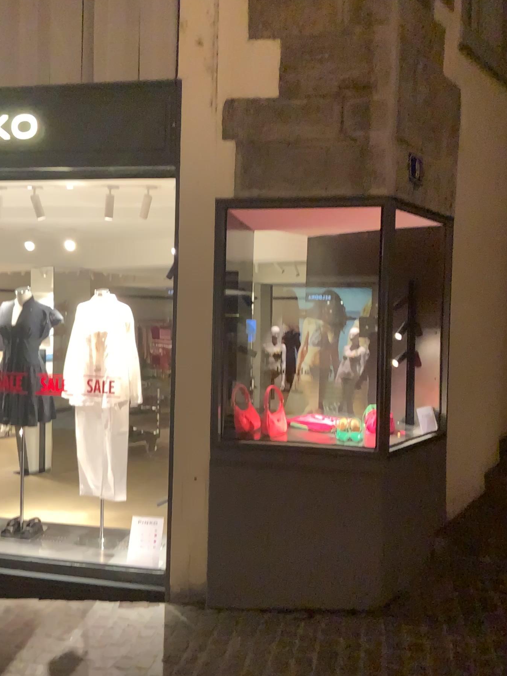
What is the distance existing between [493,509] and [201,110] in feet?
10.9

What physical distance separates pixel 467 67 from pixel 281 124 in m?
1.67

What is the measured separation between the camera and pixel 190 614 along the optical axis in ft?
11.2

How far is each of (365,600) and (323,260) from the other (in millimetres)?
2518

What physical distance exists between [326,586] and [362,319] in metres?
1.79

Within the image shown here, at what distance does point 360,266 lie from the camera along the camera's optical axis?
4.50 meters

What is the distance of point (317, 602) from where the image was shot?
338 centimetres

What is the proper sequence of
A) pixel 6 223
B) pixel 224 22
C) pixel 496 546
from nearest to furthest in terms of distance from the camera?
pixel 224 22, pixel 496 546, pixel 6 223

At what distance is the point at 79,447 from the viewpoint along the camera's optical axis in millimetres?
4231

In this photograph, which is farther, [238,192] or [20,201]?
[20,201]

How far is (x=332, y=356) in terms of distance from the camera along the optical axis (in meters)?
4.76

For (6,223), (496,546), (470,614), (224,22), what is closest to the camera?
(470,614)

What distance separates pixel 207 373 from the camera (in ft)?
11.7

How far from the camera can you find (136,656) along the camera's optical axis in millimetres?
3003

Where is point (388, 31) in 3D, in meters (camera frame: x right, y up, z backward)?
(0.74, 1.69, -3.29)

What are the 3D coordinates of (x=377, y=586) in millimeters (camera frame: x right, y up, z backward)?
(693, -1388, -3415)

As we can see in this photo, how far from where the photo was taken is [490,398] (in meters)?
4.67

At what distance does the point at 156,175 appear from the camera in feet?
11.9

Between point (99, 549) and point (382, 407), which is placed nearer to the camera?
point (382, 407)

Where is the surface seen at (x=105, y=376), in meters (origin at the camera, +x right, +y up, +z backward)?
(-1.01, -0.26, -4.12)

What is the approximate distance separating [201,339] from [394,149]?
1.53 meters

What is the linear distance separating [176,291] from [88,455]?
4.70 feet

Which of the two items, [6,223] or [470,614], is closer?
[470,614]
